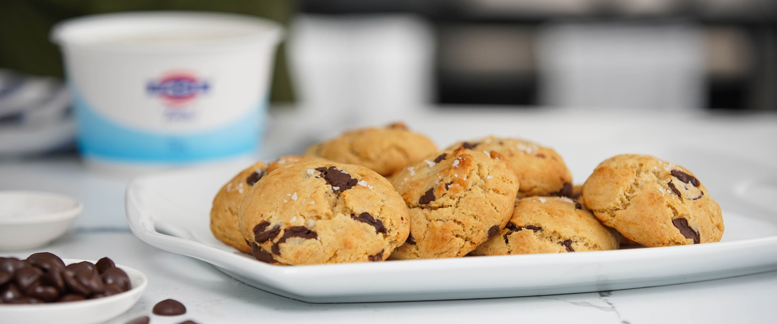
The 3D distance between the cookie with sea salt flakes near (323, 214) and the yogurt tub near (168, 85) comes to 7.3 inches.
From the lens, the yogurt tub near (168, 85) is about 19.2 inches away.
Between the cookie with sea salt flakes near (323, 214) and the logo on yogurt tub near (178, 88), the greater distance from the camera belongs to the logo on yogurt tub.
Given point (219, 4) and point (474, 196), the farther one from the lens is point (219, 4).
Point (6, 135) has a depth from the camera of 20.7 inches.
